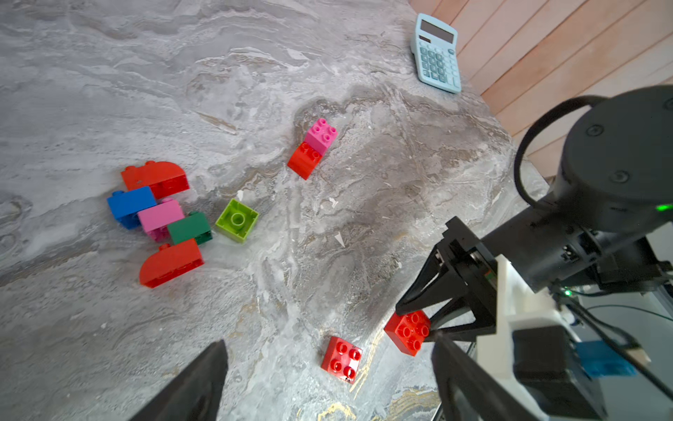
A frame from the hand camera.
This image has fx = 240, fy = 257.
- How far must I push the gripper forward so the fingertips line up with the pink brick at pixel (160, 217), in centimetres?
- Something like 12.4 centimetres.
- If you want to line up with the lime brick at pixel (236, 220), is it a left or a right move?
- The answer is left.
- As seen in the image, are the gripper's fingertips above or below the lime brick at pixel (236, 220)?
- The gripper's fingertips appear below the lime brick at pixel (236, 220) in the image.
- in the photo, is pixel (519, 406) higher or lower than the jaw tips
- In the photo, pixel (519, 406) appears lower than the jaw tips.
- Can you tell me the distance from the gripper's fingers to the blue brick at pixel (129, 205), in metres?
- About 0.213 metres from the blue brick at pixel (129, 205).
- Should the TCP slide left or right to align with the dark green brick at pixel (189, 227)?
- Confirmed: left.
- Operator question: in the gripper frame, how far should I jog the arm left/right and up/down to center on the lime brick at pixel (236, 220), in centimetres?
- In the tool frame, pointing the fingers straight at the lime brick at pixel (236, 220) calls for a shift of 10.0 centimetres left and 2.9 centimetres down.
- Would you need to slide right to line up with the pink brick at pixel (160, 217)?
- nope
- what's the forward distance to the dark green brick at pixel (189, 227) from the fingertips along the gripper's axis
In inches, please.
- 4.9 inches forward.
